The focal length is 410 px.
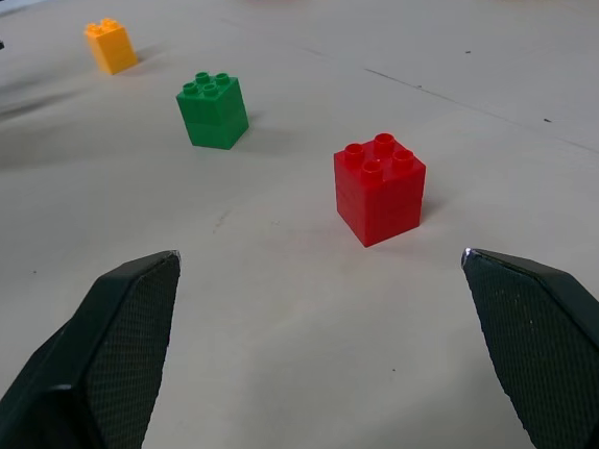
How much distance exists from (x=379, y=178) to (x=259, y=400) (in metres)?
0.10

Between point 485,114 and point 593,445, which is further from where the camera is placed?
point 485,114

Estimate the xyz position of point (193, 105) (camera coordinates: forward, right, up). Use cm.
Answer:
(25.5, -6.6, 7.5)

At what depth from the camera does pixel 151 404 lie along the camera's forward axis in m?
0.08

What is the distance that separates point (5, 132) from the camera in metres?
0.33

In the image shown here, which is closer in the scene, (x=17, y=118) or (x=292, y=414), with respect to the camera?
(x=292, y=414)

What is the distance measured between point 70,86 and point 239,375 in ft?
1.19

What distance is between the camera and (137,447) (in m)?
0.07

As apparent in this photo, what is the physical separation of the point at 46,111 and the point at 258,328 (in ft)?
1.02

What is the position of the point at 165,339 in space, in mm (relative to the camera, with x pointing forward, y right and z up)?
(87, -28, -24)

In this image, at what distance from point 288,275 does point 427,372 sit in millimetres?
71

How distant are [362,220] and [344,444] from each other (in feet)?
0.30

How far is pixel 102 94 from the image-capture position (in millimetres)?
365

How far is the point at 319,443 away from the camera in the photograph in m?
0.13

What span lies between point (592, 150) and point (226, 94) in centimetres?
20.7

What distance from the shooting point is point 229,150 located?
272mm

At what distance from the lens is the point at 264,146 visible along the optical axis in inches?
10.61

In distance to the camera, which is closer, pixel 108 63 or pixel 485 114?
pixel 485 114

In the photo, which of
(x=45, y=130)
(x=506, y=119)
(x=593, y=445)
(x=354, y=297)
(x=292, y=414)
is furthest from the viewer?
(x=45, y=130)

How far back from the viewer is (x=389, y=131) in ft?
0.85

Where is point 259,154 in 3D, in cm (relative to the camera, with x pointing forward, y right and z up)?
(26.3, -2.5, 4.5)

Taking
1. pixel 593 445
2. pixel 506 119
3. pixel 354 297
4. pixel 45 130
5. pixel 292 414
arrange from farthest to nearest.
pixel 45 130 → pixel 506 119 → pixel 354 297 → pixel 292 414 → pixel 593 445

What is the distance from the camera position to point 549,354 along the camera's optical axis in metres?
0.07
